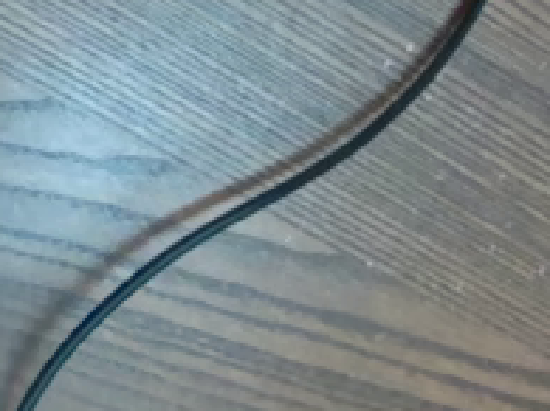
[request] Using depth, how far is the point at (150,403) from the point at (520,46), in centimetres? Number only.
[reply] 19.0
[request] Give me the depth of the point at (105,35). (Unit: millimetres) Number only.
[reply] 313
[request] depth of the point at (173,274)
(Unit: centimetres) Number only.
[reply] 32.6
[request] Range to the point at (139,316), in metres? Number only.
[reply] 0.322
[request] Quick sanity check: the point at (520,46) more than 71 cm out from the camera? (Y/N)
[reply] N
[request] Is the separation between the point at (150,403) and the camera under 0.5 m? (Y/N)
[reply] Y
